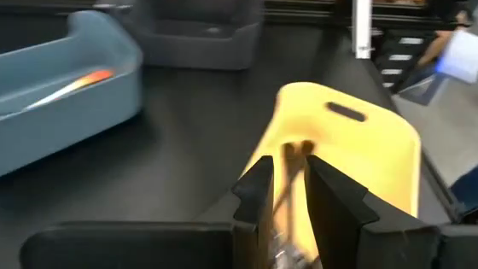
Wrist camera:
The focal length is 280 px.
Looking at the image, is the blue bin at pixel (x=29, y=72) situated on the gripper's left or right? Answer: left
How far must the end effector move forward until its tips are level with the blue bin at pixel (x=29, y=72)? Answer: 9.3 in
